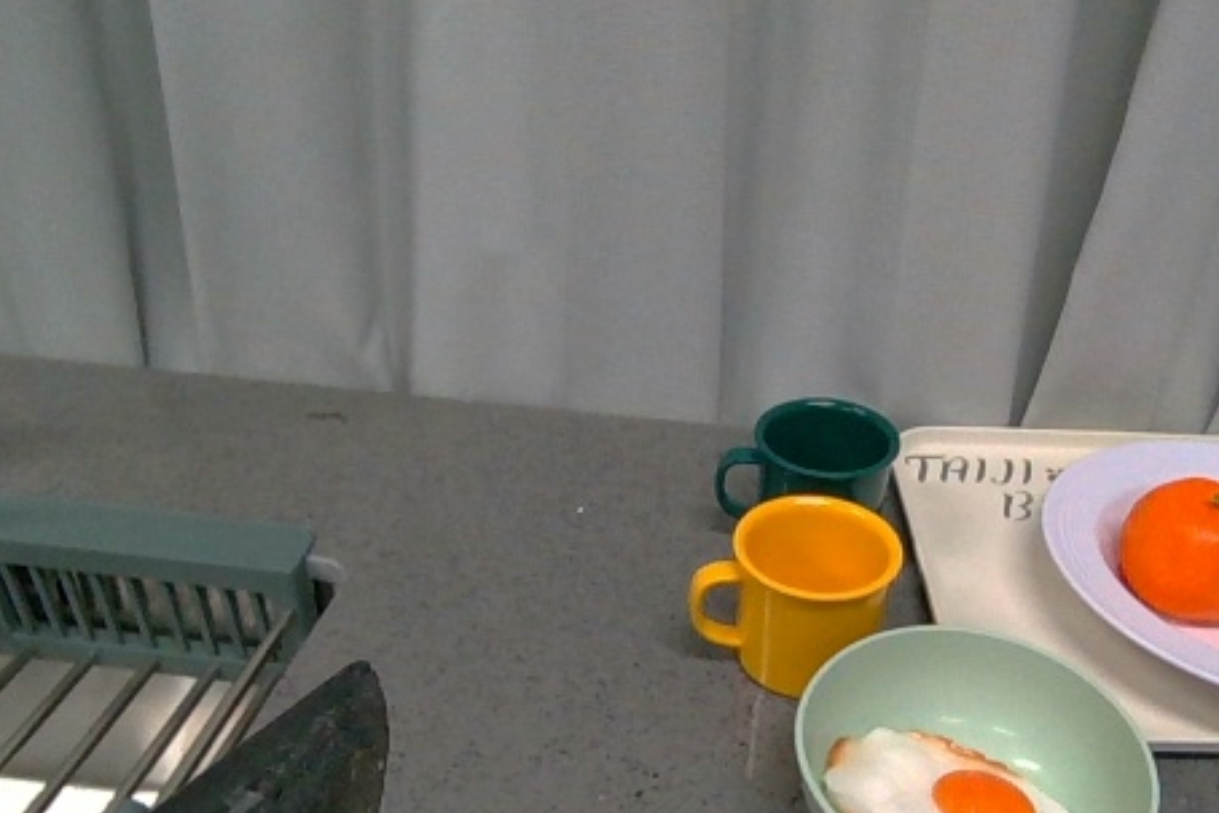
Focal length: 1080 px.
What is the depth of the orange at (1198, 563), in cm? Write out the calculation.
True span ~ 7.1 cm
Opposite edges: (1198, 478), (1198, 621)
Span in pixels = 621 - 478 = 143 px
Depth = focal length * true span / span in pixels = 1080 * 7.1 / 143 = 53.6 cm
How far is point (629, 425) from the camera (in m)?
0.710
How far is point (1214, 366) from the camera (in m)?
0.660
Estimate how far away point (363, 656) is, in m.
0.505
